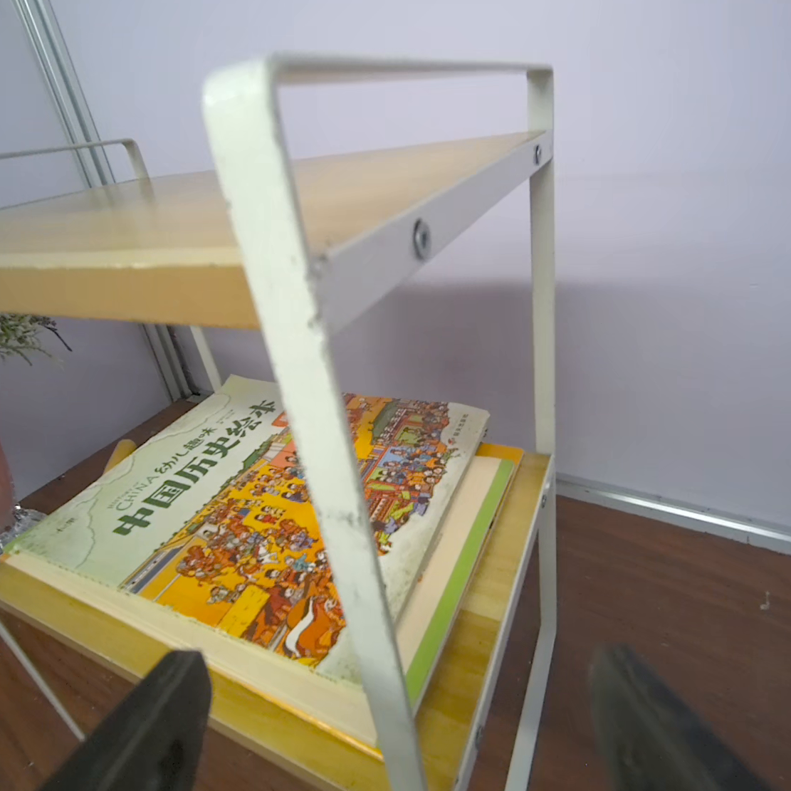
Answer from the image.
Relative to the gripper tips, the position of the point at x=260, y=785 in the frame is lower.
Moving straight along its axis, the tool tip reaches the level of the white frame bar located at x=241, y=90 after 0.7 in.
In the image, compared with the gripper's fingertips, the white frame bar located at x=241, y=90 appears higher.
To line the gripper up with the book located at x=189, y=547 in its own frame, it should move 4.0 in left and 4.2 in down.
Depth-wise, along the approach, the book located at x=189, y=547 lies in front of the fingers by 5.4 in.
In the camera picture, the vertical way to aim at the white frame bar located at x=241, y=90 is up.
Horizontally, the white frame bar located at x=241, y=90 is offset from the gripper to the left.
